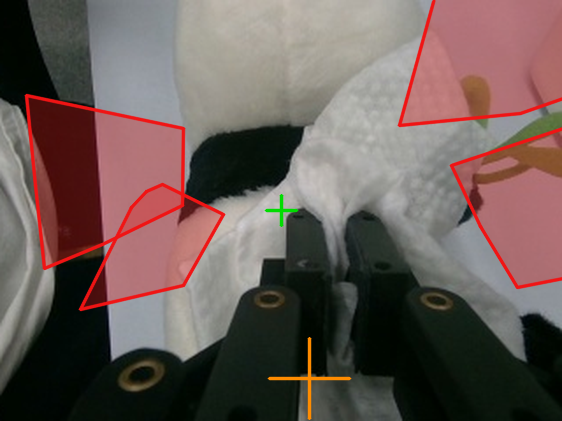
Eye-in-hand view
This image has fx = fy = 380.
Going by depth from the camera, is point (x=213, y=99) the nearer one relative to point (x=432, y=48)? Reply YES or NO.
NO
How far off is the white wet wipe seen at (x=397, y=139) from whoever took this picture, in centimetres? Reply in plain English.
The z-distance from the camera to the white wet wipe seen at (x=397, y=139) is 12.1 cm.
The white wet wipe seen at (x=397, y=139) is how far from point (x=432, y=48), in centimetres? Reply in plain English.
The distance from point (x=432, y=48) to the white wet wipe seen at (x=397, y=139) is 4.3 cm.
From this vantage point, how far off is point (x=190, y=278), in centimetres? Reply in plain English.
In camera coordinates, point (x=190, y=278) has a depth of 11.3 cm.
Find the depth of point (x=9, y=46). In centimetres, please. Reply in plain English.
The depth of point (x=9, y=46) is 46.5 cm.
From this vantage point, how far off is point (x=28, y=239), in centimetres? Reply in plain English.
The distance from the camera to point (x=28, y=239) is 30.8 cm.
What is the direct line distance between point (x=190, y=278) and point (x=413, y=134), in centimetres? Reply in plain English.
The Euclidean distance from point (x=190, y=278) to point (x=413, y=134) measures 8.3 cm.
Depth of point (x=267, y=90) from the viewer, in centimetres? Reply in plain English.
From where the picture was taken, point (x=267, y=90) is about 16.2 cm away.
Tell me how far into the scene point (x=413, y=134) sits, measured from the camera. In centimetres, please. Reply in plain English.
The depth at point (x=413, y=134) is 12.1 cm.
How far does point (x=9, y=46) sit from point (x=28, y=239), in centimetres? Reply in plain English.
A straight line from point (x=28, y=239) to point (x=9, y=46) would be 29.8 cm long.
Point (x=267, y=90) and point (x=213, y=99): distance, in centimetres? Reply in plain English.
The estimated distance from point (x=213, y=99) to point (x=267, y=90) is 2.6 cm.
